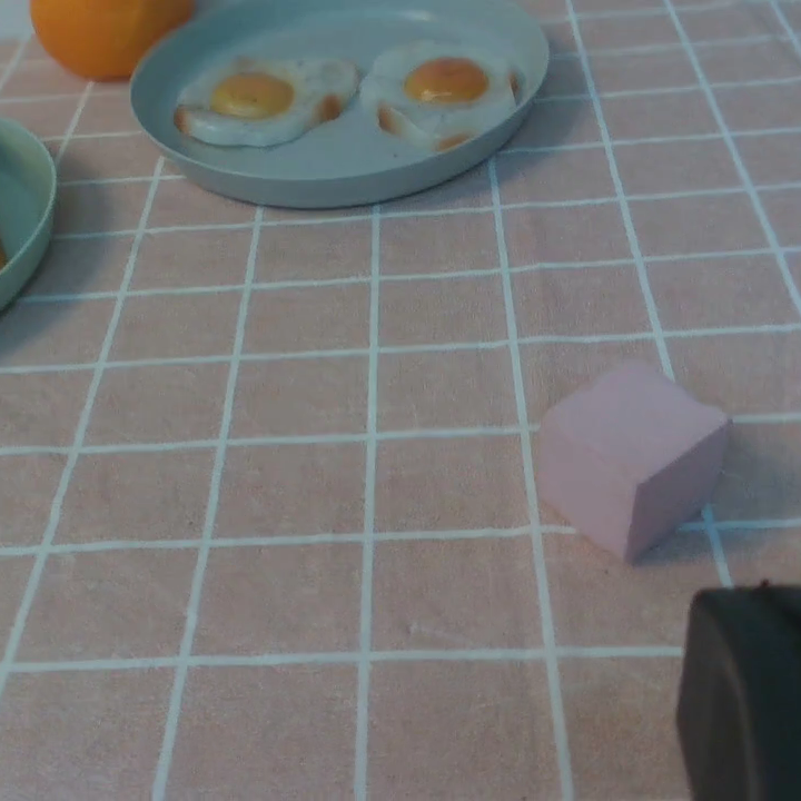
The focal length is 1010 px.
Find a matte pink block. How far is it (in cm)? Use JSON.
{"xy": [629, 452], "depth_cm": 25.8}
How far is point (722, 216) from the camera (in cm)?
38.6
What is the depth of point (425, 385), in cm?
33.6
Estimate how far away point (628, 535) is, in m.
0.27
